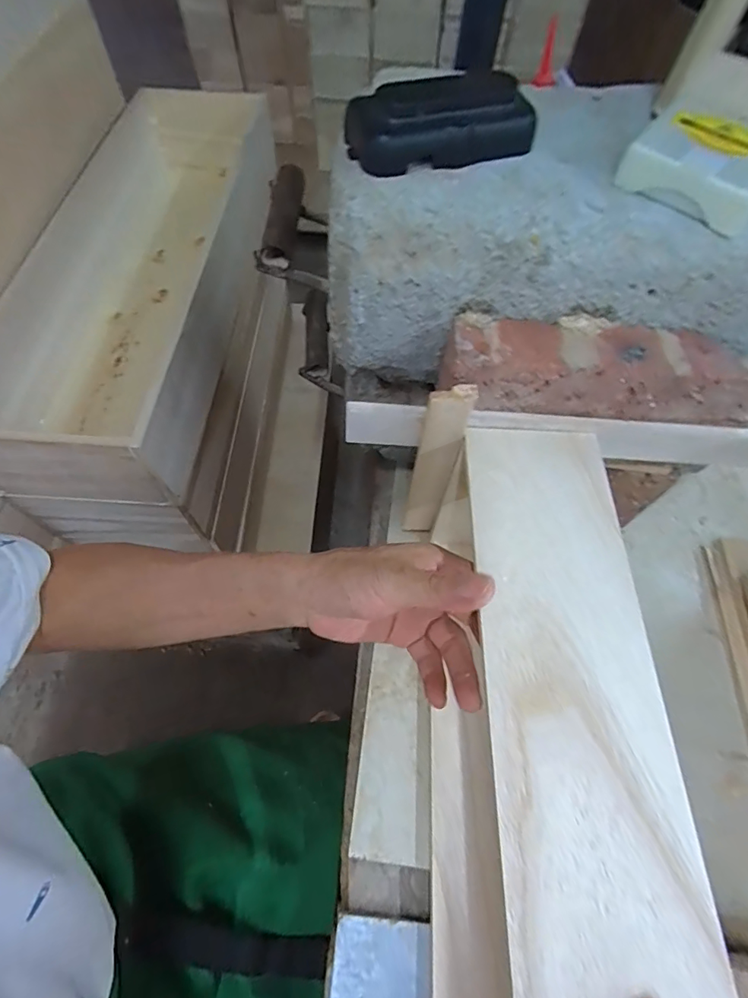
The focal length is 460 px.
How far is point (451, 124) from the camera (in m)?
0.24
